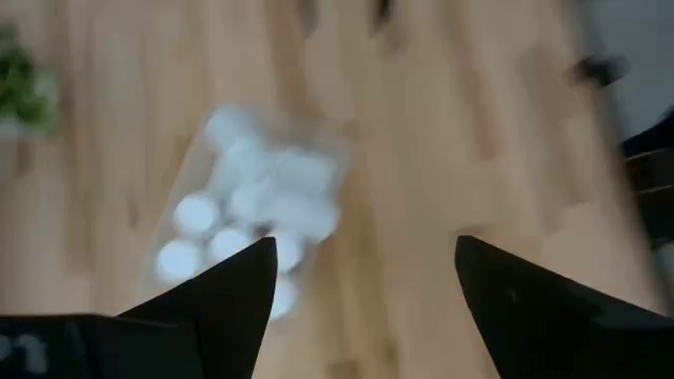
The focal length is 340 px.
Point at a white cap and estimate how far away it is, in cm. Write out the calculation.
Pixel: (179, 257)
Edges: (156, 262), (201, 262)
Apparent size = 201 - 156 = 45 px
True size ~ 3.8 cm
Distance from the camera = focal length * true size / apparent size = 340 * 3.8 / 45 = 28.7 cm
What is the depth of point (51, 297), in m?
0.343
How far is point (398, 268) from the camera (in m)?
0.376
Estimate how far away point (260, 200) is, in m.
0.300
